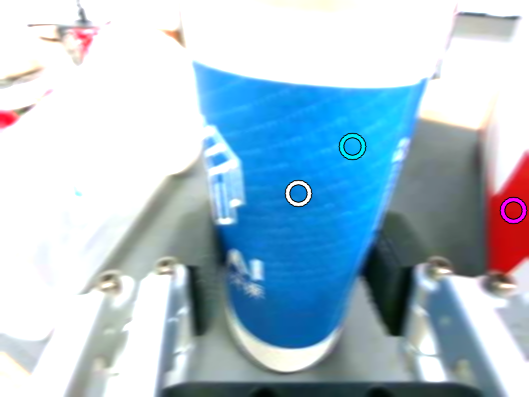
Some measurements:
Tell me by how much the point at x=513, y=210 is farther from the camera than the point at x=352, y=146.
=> ~2.9 inches
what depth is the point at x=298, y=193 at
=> ~2.7 inches
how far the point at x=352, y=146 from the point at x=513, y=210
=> ~5.1 inches
